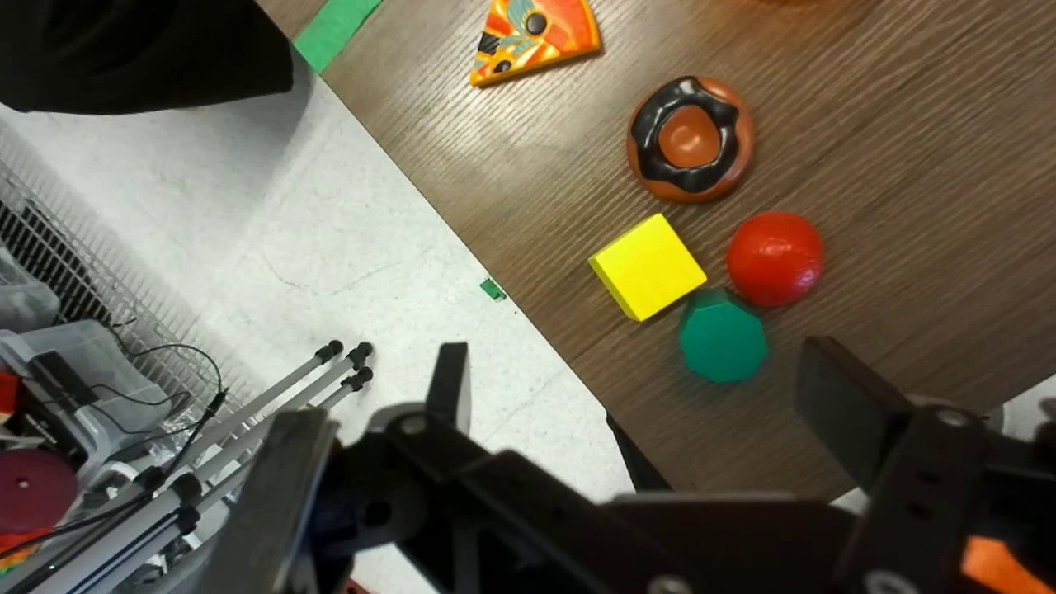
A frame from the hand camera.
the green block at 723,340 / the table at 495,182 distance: 5.8 inches.
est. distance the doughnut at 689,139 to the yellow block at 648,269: 2.5 inches.
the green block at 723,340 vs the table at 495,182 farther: The table.
